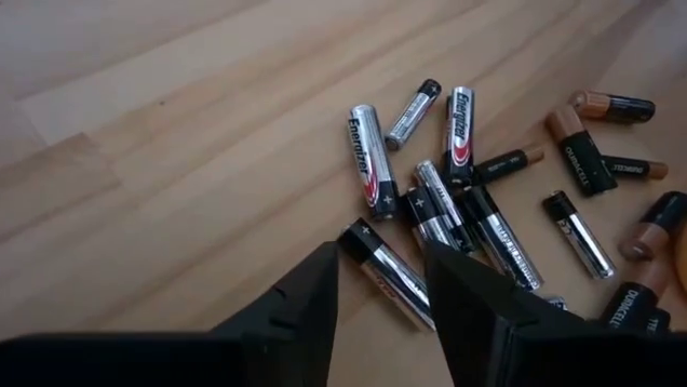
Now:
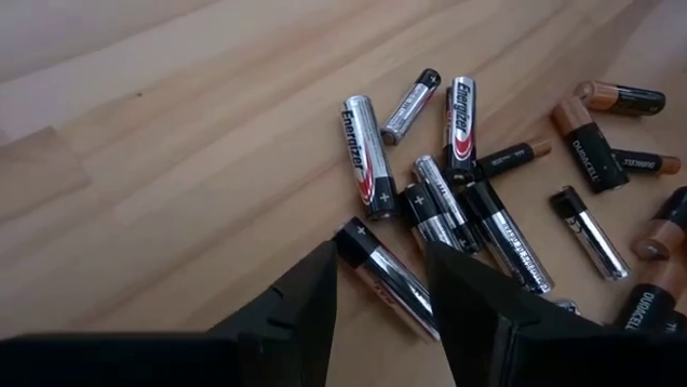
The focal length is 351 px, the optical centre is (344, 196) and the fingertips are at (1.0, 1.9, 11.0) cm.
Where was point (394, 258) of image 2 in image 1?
[396, 256]
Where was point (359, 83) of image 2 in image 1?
[364, 92]
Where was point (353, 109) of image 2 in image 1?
[359, 117]
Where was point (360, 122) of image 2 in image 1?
[365, 130]
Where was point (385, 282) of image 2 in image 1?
[387, 277]
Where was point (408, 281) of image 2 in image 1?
[409, 277]
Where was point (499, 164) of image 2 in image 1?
[495, 170]
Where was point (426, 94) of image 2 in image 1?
[427, 103]
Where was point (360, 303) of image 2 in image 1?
[364, 296]
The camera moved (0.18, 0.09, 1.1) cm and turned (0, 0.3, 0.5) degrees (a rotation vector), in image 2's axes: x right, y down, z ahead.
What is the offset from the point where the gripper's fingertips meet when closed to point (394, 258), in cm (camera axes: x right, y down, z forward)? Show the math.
Match in image 1: (396, 256)
Lens distortion: small
Without the rotation = (396, 256) rotated by (0, -0.3, -0.5) degrees = (395, 256)
Disparity in y = 256 − 258 = -2 px, too small to triangulate
Depth ≈ 12.1 cm
Right of the camera = (x − centre x) × depth / focal length = (394 − 344) × 12.1 / 351 = 1.7 cm
Down from the camera = (y − centre y) × depth / focal length = (258 − 196) × 12.1 / 351 = 2.1 cm
From the fingertips = (right, down, depth) − fingertips = (1.7, 2.1, 12.1) − (1.0, 1.9, 11.0) = (0.7, 0.2, 1.1) cm
Between the fingers? maybe
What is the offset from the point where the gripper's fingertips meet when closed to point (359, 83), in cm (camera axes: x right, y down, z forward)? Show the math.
Match in image 1: (364, 92)
Lens distortion: small
Without the rotation = (364, 92) rotated by (0, -0.3, -0.5) degrees = (361, 92)
Disparity in y = 92 − 83 = 9 px, too small to triangulate
Depth ≈ 15.8 cm
Right of the camera = (x − centre x) × depth / focal length = (359 − 344) × 15.8 / 351 = 0.7 cm
Down from the camera = (y − centre y) × depth / focal length = (83 − 196) × 15.8 / 351 = -5.1 cm
From the fingertips = (right, down, depth) − fingertips = (0.7, -5.1, 15.8) − (1.0, 1.9, 11.0) = (-0.3, -7.0, 4.8) cm
Between the fingers? no
